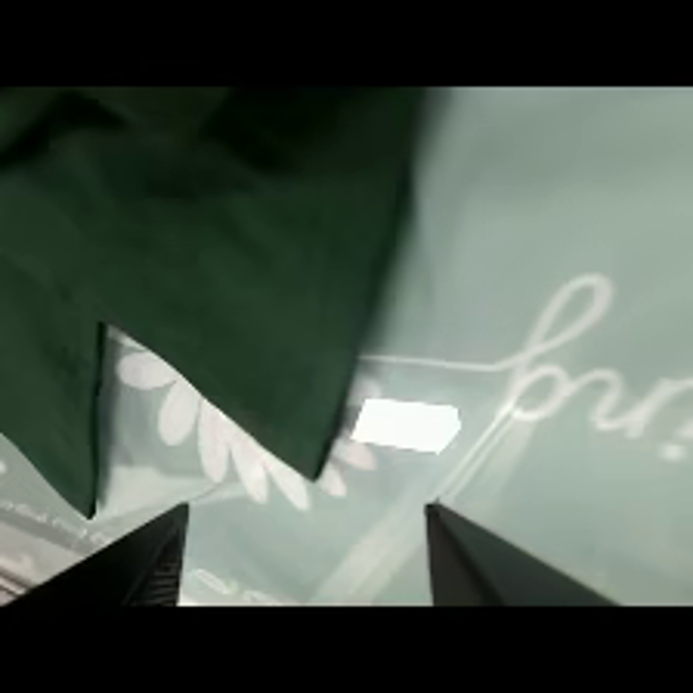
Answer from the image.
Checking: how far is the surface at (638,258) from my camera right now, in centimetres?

About 14.8 centimetres

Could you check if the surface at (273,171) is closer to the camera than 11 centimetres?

No

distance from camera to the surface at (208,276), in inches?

About 8.8 inches

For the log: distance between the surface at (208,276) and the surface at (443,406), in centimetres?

About 8.4 centimetres

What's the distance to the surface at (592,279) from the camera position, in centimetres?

About 15.6 centimetres

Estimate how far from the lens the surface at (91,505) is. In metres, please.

About 0.376 metres

